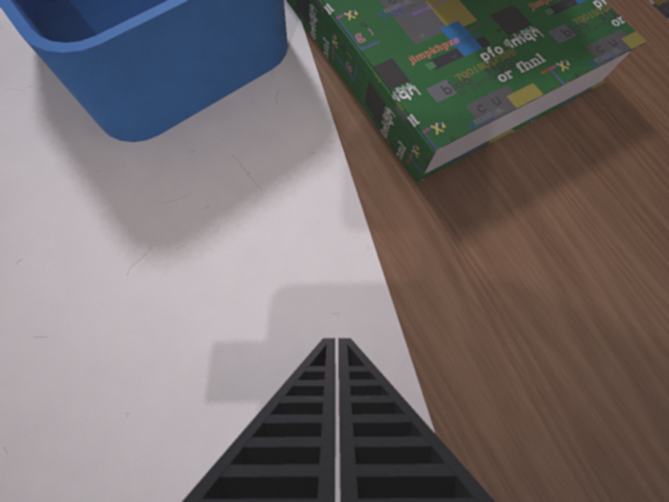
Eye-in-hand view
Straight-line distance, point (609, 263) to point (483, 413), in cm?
The distance is about 9.5 centimetres.
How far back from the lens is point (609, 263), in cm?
Approximately 17.9 centimetres.
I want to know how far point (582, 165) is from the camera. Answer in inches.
That's 7.7 inches.
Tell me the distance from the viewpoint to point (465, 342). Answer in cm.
16.4 centimetres, roughly.
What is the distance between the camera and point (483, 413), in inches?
Looks like 6.1 inches.
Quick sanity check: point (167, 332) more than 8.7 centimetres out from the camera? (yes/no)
Yes
